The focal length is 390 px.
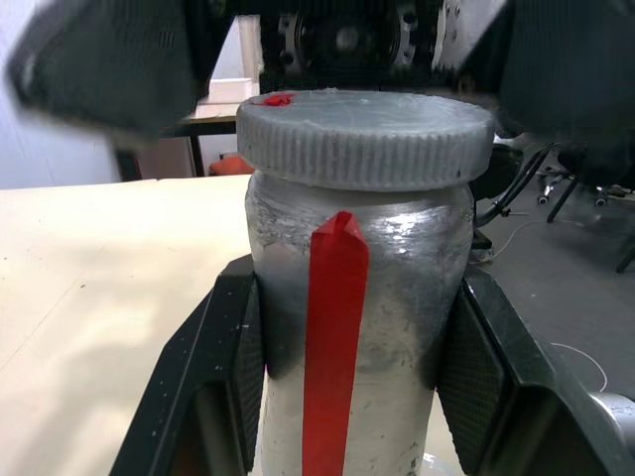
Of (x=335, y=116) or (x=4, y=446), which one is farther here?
(x=4, y=446)

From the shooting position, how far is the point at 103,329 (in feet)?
1.178

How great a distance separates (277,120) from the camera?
0.062 metres

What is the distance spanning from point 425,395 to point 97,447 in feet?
0.868

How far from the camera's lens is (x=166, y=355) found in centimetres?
6.3

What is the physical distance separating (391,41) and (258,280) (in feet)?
0.280

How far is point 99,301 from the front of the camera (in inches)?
15.70

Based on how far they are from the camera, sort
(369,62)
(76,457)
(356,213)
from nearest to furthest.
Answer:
1. (356,213)
2. (369,62)
3. (76,457)

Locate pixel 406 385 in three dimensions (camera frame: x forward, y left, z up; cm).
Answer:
(7.5, -1.7, -2.9)

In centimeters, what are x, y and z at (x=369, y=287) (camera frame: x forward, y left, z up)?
(6.5, -0.9, -0.8)

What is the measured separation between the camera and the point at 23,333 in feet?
1.176

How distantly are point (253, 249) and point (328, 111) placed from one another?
0.029m

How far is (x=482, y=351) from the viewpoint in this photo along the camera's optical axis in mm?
64

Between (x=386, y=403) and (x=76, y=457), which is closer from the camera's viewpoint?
(x=386, y=403)

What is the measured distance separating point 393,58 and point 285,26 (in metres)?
0.034

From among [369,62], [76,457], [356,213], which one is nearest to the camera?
[356,213]

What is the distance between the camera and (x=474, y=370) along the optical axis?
6.6 cm

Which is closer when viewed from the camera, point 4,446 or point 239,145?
point 239,145

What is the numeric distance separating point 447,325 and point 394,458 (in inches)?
1.27

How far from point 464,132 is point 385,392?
0.049m

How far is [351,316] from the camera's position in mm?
66

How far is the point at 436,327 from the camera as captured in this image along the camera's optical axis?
0.072 metres

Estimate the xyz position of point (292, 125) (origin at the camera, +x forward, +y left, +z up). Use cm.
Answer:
(6.0, 0.4, 1.7)
